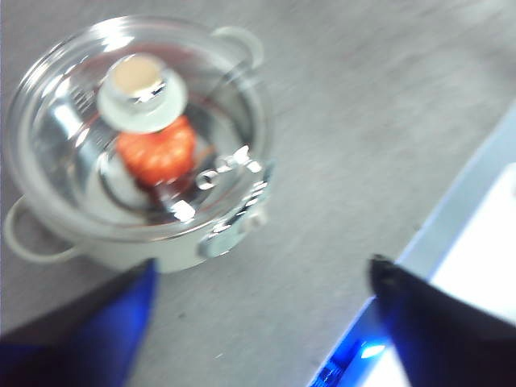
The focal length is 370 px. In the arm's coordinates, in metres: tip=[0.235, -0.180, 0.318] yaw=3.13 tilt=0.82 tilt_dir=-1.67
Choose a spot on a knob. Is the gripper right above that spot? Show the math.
Knob: pixel (143, 88)
Where the gripper would land: (239, 339)
Gap right in the picture ≈ -0.087 m
Gap up in the picture ≈ 0.173 m
Picture right, in the arm's axes = (cos(yaw), sin(yaw)) = (cos(3.13), sin(3.13)) = (-1.000, 0.012)
Picture up, in the arm's axes = (-sin(yaw), cos(yaw)) = (-0.012, -1.000)
Move = gap right * picture right + gap up * picture up = -0.087 * (-1.000, 0.012) + 0.173 * (-0.012, -1.000) = (0.085, -0.174) m
New position = tip + move = (0.235, -0.180) + (0.085, -0.174) = (0.320, -0.354) m
Distance to move = sqrt(0.085^2 + (-0.174)^2) = 0.194 m
Lined up (within 0.02 m)? 0.194 >= 0.02, so no
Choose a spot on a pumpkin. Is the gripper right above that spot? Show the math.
Pumpkin: pixel (158, 151)
Where the gripper would land: (239, 339)
Gap right in the picture ≈ -0.092 m
Gap up in the picture ≈ 0.176 m
Picture right, in the arm's axes = (cos(yaw), sin(yaw)) = (cos(3.13), sin(3.13)) = (-1.000, 0.012)
Picture up, in the arm's axes = (-sin(yaw), cos(yaw)) = (-0.012, -1.000)
Move = gap right * picture right + gap up * picture up = -0.092 * (-1.000, 0.012) + 0.176 * (-0.012, -1.000) = (0.090, -0.177) m
New position = tip + move = (0.235, -0.180) + (0.090, -0.177) = (0.325, -0.357) m
Distance to move = sqrt(0.090^2 + (-0.177)^2) = 0.199 m
Lined up (within 0.02 m)? 0.199 >= 0.02, so no
